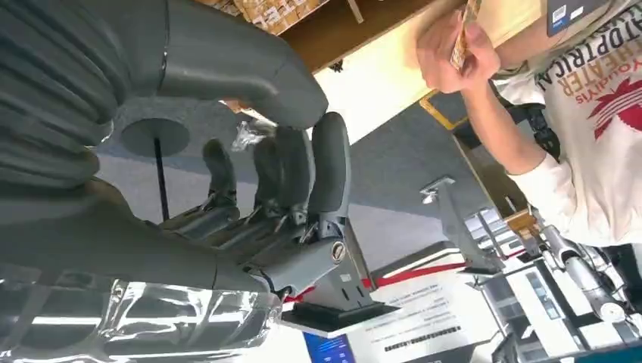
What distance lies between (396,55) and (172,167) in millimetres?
1546

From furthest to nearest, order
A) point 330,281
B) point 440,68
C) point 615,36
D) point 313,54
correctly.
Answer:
1. point 330,281
2. point 615,36
3. point 440,68
4. point 313,54

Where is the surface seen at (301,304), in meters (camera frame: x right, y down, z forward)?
(-0.077, 0.463, 1.257)

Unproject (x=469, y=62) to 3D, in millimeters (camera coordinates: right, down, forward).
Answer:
(176, -146, 390)

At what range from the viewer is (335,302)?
46.13 inches

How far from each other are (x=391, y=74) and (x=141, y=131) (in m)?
1.29

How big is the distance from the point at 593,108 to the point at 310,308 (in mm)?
1023

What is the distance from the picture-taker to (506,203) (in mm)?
2218

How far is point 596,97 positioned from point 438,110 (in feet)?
5.18

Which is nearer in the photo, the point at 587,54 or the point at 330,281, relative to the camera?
the point at 587,54

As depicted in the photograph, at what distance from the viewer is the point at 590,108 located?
0.67 meters

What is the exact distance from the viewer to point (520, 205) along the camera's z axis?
2.17 m

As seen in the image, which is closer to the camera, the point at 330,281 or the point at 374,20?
the point at 374,20

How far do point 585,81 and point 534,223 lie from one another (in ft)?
5.82

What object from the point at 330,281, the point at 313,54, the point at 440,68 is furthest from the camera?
the point at 330,281

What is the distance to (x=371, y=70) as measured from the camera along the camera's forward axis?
0.43 m

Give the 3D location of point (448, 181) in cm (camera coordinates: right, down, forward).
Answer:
(129.4, -3.3, 333.3)

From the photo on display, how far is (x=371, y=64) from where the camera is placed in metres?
0.42

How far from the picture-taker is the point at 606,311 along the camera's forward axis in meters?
1.51

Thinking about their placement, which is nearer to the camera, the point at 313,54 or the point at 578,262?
the point at 313,54

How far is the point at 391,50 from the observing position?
40.5cm

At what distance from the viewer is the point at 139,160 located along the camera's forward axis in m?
1.54

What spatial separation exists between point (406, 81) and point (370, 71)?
7.5 centimetres
